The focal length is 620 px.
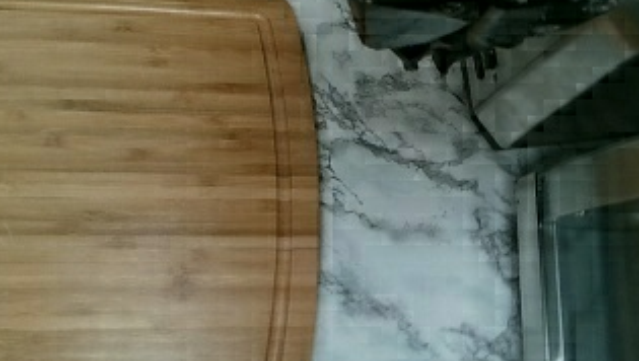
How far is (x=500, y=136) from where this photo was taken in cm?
38.2

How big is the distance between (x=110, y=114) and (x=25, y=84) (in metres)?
0.051

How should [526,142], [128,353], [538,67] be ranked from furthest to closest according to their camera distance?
[526,142], [128,353], [538,67]

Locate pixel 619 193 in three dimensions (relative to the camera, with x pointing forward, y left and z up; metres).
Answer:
(0.298, -0.142, -0.006)

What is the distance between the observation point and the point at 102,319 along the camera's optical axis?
1.131 ft

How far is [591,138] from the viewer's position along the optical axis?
0.419 metres

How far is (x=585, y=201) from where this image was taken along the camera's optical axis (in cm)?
31.9

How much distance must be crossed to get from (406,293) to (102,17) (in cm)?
25.2

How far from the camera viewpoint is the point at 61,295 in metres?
0.344

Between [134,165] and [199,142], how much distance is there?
4.0 cm

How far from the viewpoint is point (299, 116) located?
15.22 inches

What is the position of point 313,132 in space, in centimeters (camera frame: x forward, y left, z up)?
(38.6, 0.4, 2.9)

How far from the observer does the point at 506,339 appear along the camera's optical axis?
0.393 m

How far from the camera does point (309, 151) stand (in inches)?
15.06

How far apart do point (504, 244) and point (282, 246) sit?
146mm

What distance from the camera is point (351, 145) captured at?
40.7 cm

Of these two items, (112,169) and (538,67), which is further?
(112,169)

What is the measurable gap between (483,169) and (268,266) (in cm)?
15.9

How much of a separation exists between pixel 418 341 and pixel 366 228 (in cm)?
7.6

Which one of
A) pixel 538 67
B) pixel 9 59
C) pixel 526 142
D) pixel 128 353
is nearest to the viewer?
pixel 538 67

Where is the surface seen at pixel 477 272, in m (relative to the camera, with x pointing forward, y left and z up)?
(0.400, -0.101, -0.059)

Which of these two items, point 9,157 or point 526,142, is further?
point 526,142

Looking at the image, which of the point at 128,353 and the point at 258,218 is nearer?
the point at 128,353
